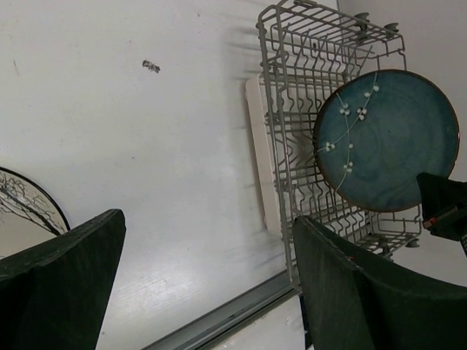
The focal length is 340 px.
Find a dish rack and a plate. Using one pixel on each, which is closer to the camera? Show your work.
Dish rack: at (316, 48), depth ≈ 68.4 cm
Plate: at (386, 129), depth ≈ 54.4 cm
Compare the depths: 54.4 < 68.4
Closer to the camera: plate
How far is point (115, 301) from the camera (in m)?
0.442
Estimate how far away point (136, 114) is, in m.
0.473
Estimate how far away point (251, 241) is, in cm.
60.7
